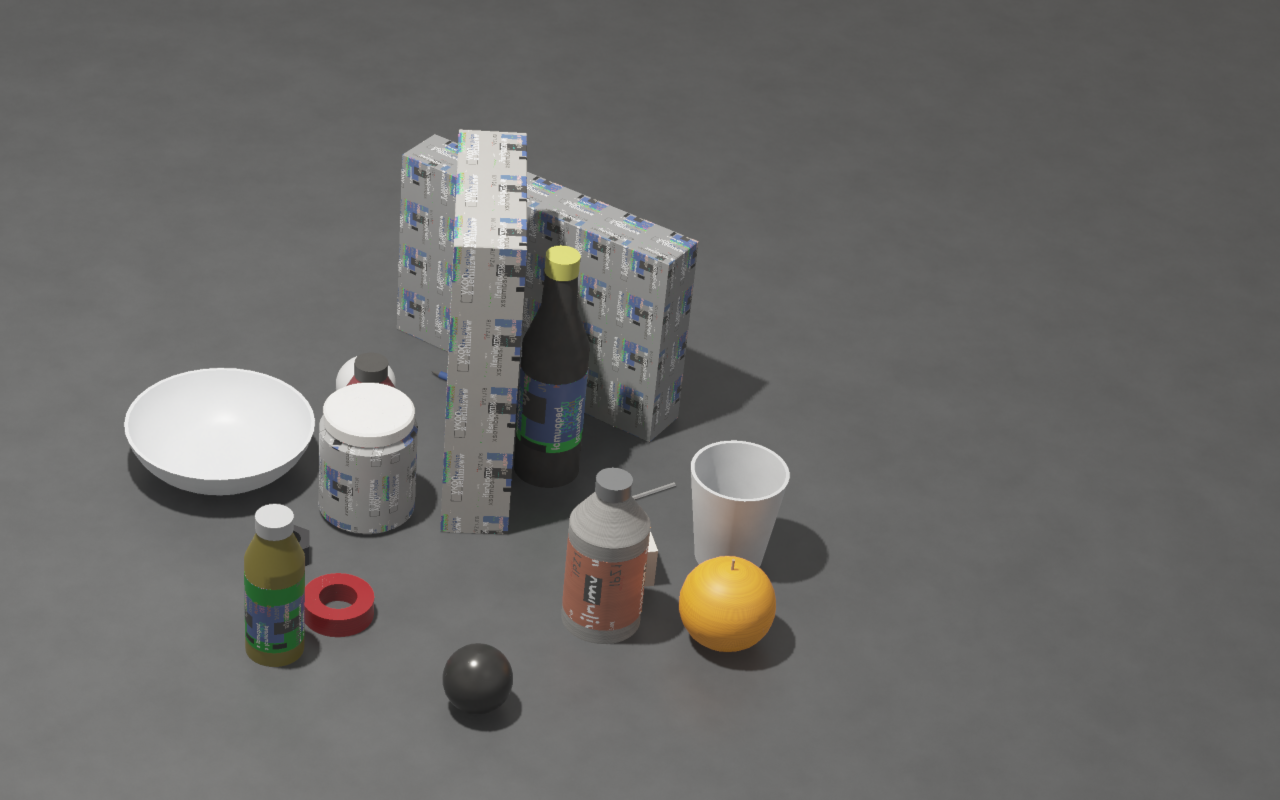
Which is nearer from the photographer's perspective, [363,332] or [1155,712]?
[1155,712]

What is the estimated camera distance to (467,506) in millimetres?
2112

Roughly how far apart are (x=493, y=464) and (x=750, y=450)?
225 millimetres

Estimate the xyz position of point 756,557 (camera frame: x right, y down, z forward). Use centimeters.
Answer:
(10.1, 13.7, 210.5)

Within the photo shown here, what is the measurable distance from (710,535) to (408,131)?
31.64 inches

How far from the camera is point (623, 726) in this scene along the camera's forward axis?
6.391ft

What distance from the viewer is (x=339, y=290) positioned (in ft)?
7.954

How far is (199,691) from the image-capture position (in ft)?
6.361

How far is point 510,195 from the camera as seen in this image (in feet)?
6.642

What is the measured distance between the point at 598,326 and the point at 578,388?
0.106 meters

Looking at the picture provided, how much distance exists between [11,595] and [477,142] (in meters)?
0.549

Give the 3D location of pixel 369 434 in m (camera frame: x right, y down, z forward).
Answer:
(-0.230, 0.029, 2.052)

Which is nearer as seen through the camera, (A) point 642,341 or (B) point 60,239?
(A) point 642,341

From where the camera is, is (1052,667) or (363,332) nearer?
(1052,667)

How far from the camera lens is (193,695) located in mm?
1935

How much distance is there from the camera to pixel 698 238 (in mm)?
2563

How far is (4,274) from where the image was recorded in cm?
239.7
